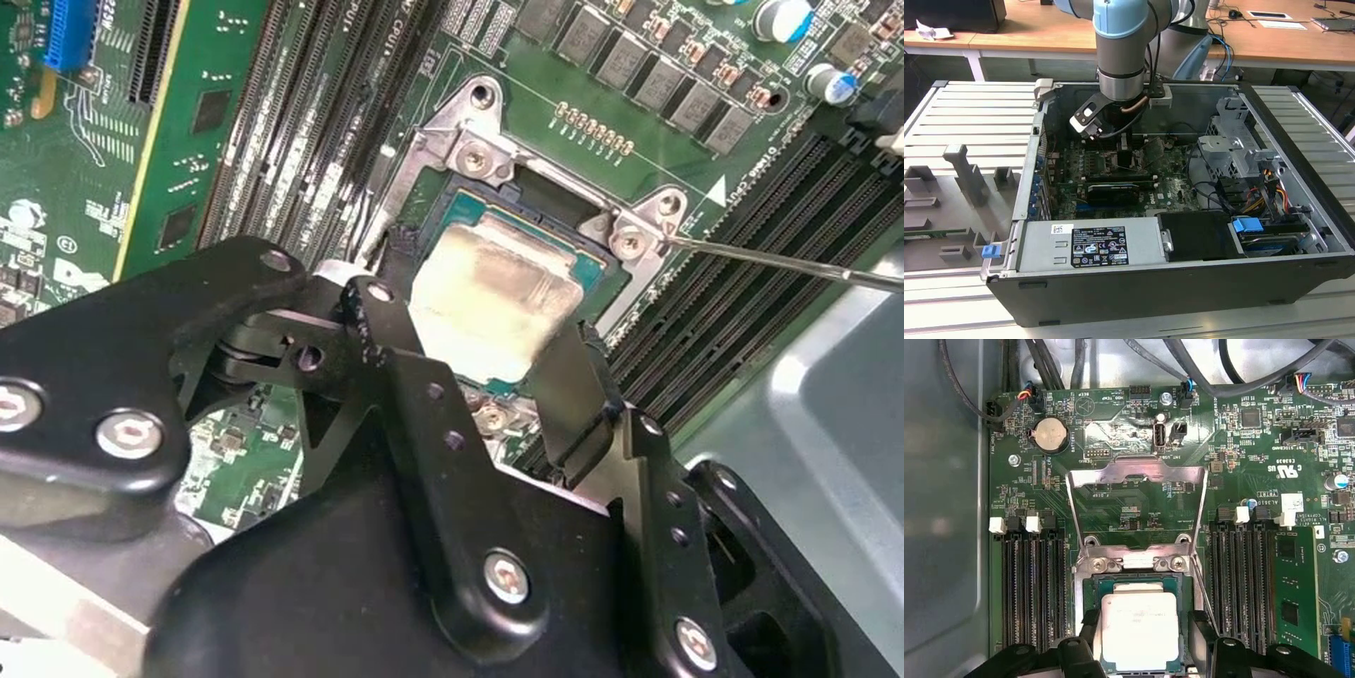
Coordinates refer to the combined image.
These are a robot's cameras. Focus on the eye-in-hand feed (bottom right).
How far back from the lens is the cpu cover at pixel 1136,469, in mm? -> Approximately 170 mm.
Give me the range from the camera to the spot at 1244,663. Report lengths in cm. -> Approximately 9.0 cm.
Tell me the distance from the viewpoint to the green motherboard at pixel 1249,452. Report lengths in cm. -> Approximately 17.0 cm.
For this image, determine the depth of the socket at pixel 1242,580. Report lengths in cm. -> Approximately 16.3 cm.
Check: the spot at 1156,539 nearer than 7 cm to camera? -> No.
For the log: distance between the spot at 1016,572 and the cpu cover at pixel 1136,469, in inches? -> Approximately 3.7 in.
